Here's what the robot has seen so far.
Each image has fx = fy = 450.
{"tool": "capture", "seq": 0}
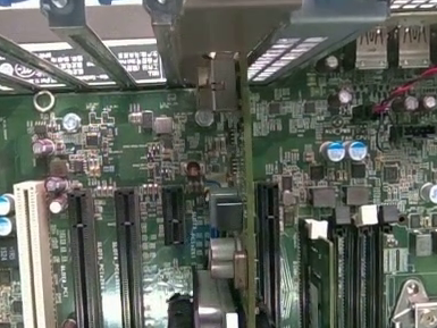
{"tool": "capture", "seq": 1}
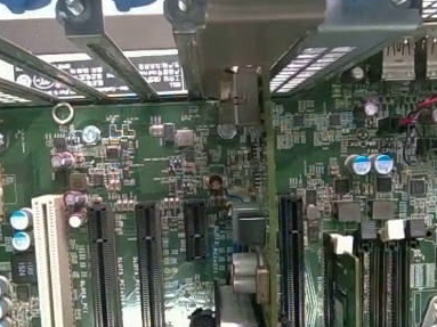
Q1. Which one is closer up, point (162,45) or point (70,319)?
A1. point (162,45)

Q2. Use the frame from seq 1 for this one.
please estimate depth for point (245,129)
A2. 8 inches

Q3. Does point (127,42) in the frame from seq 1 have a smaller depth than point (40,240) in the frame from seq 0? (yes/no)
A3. yes

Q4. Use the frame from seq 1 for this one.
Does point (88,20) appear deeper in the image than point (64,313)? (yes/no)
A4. no

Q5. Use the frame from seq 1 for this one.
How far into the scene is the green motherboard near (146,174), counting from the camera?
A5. 8 inches

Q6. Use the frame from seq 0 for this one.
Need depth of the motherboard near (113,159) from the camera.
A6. 8 inches

